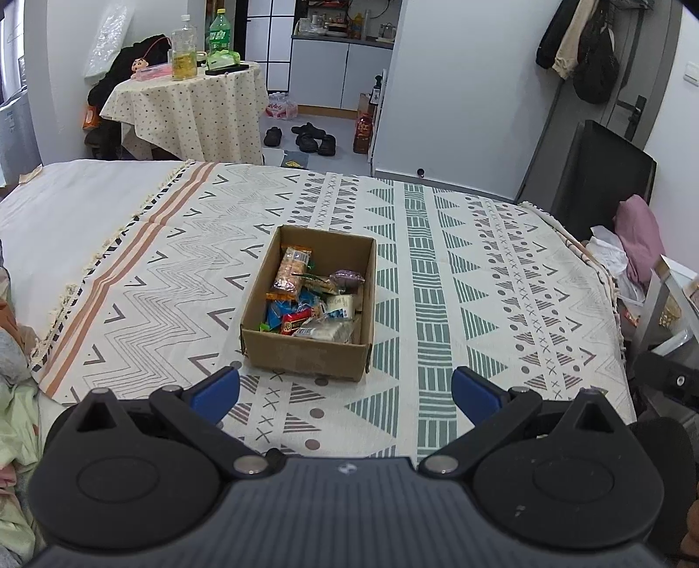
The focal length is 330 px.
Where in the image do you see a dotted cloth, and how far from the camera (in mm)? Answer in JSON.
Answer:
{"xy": [192, 109], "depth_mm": 792}

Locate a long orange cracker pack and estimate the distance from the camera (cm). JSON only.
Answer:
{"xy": [291, 273], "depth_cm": 44.6}

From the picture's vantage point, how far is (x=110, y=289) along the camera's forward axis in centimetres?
46.5

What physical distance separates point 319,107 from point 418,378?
2787mm

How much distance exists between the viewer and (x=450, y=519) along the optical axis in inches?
1.71

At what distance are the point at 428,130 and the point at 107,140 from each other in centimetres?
162.2

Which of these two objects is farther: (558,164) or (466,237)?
(558,164)

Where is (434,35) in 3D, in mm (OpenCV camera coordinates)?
(433, -1257, 1189)

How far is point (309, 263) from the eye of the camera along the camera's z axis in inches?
20.06

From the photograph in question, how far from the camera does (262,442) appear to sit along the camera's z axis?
0.346 m

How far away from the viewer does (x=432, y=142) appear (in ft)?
5.365

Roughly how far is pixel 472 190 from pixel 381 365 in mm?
1669

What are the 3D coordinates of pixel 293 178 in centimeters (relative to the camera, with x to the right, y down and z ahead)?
(-14.1, -29.5, 81.0)

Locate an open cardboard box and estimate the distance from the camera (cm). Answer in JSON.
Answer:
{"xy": [306, 356], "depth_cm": 37.1}

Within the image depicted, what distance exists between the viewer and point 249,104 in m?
0.927

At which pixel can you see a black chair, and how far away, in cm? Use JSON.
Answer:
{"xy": [603, 175], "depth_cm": 71.1}

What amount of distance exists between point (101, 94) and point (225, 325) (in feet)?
5.034

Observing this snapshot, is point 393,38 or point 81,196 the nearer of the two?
point 81,196

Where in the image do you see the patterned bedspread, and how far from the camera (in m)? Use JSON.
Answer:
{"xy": [459, 280], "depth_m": 0.592}

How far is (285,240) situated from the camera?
492 millimetres

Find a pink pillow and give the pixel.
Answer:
(638, 232)

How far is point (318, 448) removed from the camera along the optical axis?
0.356 meters

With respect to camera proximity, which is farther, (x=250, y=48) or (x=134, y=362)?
(x=250, y=48)
